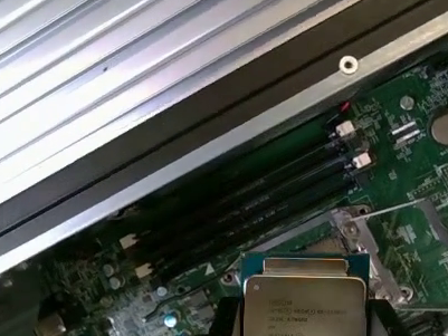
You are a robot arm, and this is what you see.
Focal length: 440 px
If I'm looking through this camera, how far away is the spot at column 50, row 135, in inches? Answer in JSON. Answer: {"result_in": 12.8}
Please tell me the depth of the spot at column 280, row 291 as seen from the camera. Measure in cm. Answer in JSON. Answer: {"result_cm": 13.5}
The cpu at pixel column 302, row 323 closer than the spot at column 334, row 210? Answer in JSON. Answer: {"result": true}
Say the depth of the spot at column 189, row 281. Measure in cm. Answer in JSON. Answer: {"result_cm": 28.4}
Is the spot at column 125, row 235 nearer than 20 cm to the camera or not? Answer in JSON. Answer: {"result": false}
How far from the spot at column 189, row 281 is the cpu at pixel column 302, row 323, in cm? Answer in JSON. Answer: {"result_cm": 16.0}
